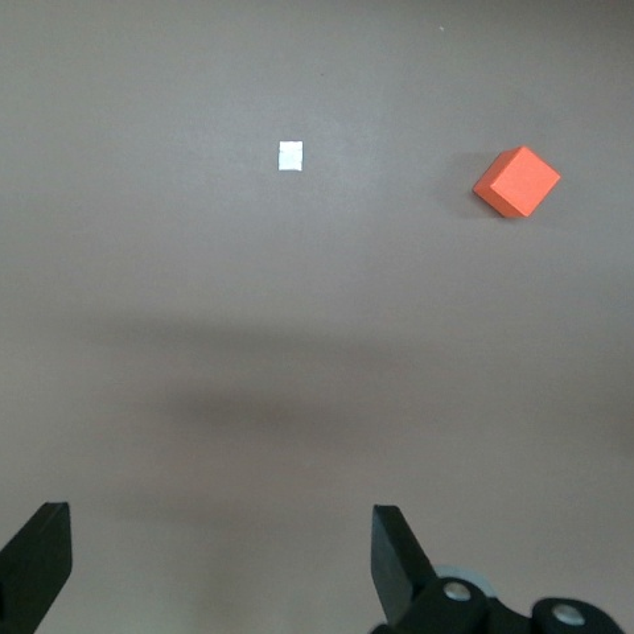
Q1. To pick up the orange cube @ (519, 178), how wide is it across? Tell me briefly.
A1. 6.0 cm, roughly.

